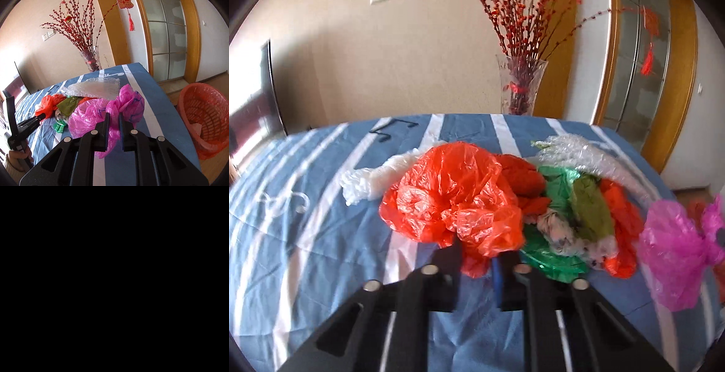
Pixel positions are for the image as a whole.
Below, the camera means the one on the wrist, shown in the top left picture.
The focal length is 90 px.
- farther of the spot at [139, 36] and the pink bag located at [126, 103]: the spot at [139, 36]
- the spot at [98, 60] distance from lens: 556 millimeters
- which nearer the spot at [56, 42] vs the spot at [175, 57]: the spot at [56, 42]
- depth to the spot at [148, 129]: 176 millimeters
